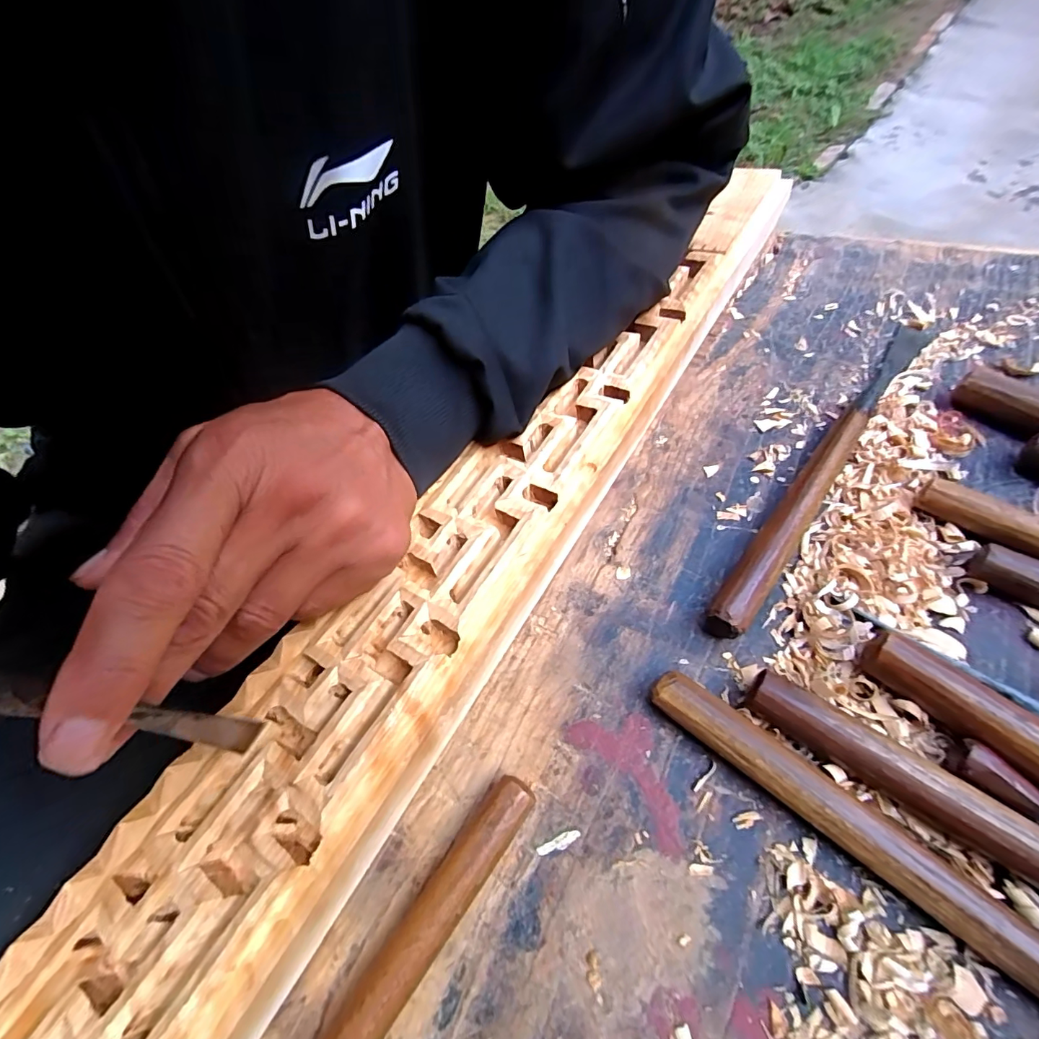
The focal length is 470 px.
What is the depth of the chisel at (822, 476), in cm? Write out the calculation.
Opposite edges: (916, 329), (714, 636)
True size ~ 19.4 cm
Size in the image = sqrt((916 - 714)**2 + (636 - 329)**2) = 367 px
Distance from the camera = focal length * true size / size in the image = 470 * 19.4 / 367 = 24.8 cm
